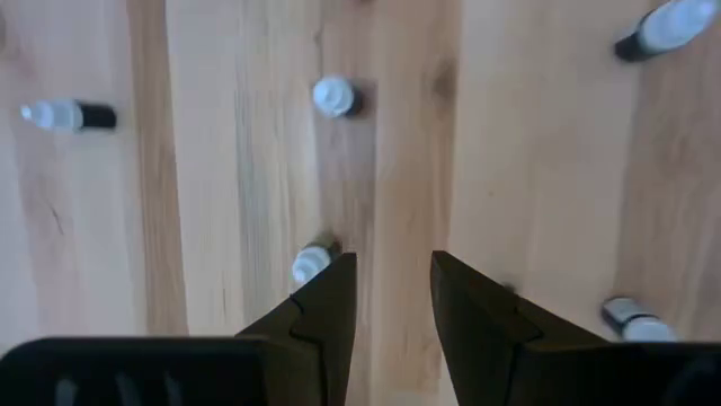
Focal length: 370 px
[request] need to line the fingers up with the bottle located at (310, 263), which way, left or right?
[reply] Left!
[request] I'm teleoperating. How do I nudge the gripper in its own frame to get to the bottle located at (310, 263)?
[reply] Left: 3.8 cm; down: 3.6 cm; forward: 7.0 cm
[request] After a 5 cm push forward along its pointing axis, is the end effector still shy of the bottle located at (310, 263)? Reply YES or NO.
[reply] YES
